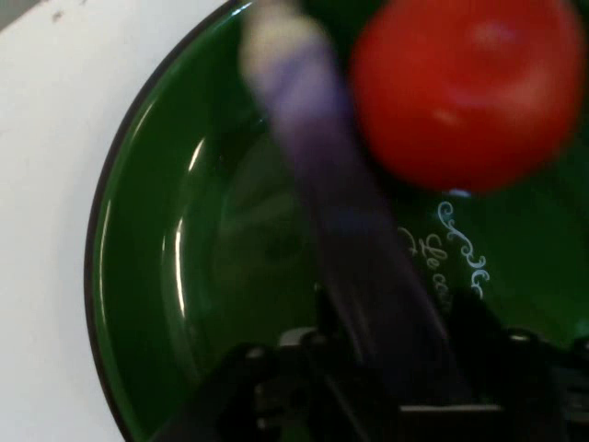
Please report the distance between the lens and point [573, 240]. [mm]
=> It's roughly 208 mm from the lens.
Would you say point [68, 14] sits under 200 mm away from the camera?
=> No.
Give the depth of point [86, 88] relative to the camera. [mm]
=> It's roughly 241 mm from the lens.
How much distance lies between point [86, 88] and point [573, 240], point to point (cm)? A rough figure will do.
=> Around 21 cm, point to point.
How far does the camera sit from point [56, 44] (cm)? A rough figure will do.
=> Somewhere near 25 cm.
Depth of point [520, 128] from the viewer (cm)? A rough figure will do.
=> It's 16 cm away.
